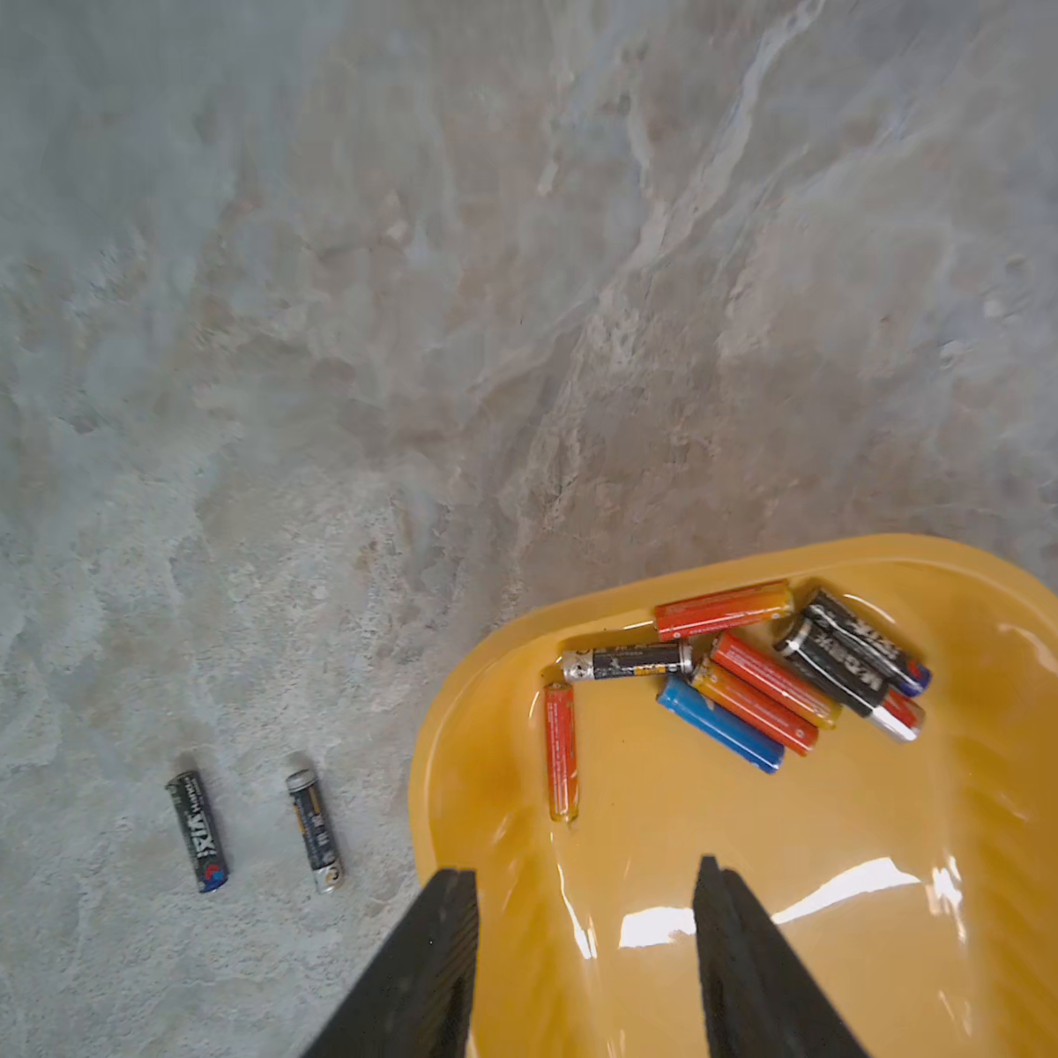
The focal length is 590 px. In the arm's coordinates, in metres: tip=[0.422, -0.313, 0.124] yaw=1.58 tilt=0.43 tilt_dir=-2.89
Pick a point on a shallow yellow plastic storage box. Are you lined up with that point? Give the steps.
Shallow yellow plastic storage box: at (949, 868)
Going straight down, the gripper lands at: (626, 693)
Error right in the picture ≈ 0.102 m
Error up in the picture ≈ -0.050 m
Picture right, in the arm's axes = (cos(yaw), sin(yaw)) = (cos(1.58), sin(1.58)) = (-0.009, 1.000)
Picture up, in the arm's axes = (-sin(yaw), cos(yaw)) = (-1.000, -0.009)
Move = error right · picture right + error up · picture up = 0.102 · (-0.009, 1.000) + (-0.050) · (-1.000, -0.009) = (0.049, 0.102) m
Goal = tip + move = (0.422, -0.313) + (0.049, 0.102) = (0.471, -0.211) m
Length of the move = √(0.049² + 0.102²) = 0.113 m
Lined up (within 0.02 m)? 0.113 ≥ 0.02, so no
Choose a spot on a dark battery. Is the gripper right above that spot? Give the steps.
Dark battery: at (185, 787)
Going straight down, the gripper lands at: (626, 693)
Error right in the picture ≈ -0.166 m
Error up in the picture ≈ -0.040 m
Picture right, in the arm's axes = (cos(yaw), sin(yaw)) = (cos(1.58), sin(1.58)) = (-0.009, 1.000)
Picture up, in the arm's axes = (-sin(yaw), cos(yaw)) = (-1.000, -0.009)
Move = error right · picture right + error up · picture up = -0.166 · (-0.009, 1.000) + (-0.040) · (-1.000, -0.009) = (0.041, -0.166) m
Goal = tip + move = (0.422, -0.313) + (0.041, -0.166) = (0.463, -0.479) m
Length of the move = √(0.041² + (-0.166)²) = 0.171 m
Lined up (within 0.02 m)? 0.171 ≥ 0.02, so no
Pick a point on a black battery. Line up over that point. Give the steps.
Black battery: at (826, 611)
Going straight down, the gripper lands at: (626, 693)
Error right in the picture ≈ 0.061 m
Error up in the picture ≈ 0.026 m
Picture right, in the arm's axes = (cos(yaw), sin(yaw)) = (cos(1.58), sin(1.58)) = (-0.009, 1.000)
Picture up, in the arm's axes = (-sin(yaw), cos(yaw)) = (-1.000, -0.009)
Move = error right · picture right + error up · picture up = 0.061 · (-0.009, 1.000) + 0.026 · (-1.000, -0.009) = (-0.027, 0.061) m
Goal = tip + move = (0.422, -0.313) + (-0.027, 0.061) = (0.395, -0.252) m
Length of the move = √((-0.027)² + 0.061²) = 0.067 m
Lined up already (within 0.02 m)? 0.067 ≥ 0.02, so no
